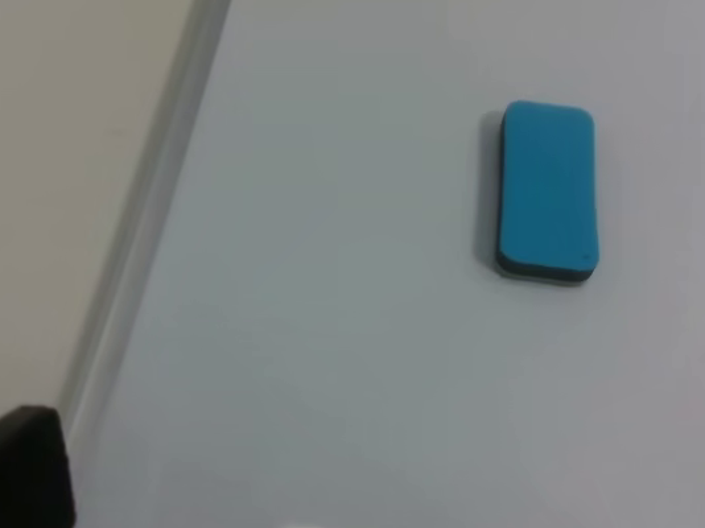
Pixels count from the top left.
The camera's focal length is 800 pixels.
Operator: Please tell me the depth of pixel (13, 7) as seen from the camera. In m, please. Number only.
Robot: 0.502
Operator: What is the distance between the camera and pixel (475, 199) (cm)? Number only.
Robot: 43.5
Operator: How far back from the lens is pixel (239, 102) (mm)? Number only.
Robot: 461
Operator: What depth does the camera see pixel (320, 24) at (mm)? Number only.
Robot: 499
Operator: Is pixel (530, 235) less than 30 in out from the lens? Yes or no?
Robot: yes
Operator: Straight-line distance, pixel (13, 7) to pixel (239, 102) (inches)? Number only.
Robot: 6.5
